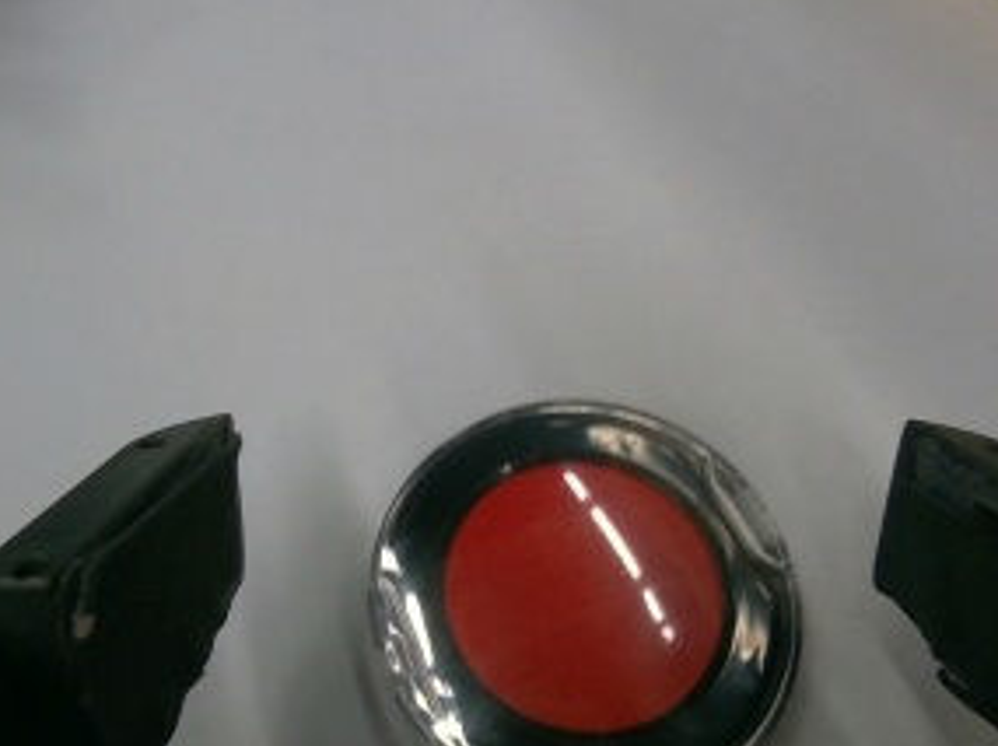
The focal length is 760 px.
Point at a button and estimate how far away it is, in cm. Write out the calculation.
Location: (586, 604)
Endpoints: (372, 612), (796, 612)
Size in pixels = 796 − 372 = 424 px
Actual size ≈ 6.0 cm
Distance from the camera = focal length × actual size / size in pixels = 760 × 6.0 / 424 = 10.8 cm
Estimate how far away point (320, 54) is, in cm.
19.5
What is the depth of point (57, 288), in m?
0.15
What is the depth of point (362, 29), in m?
0.20
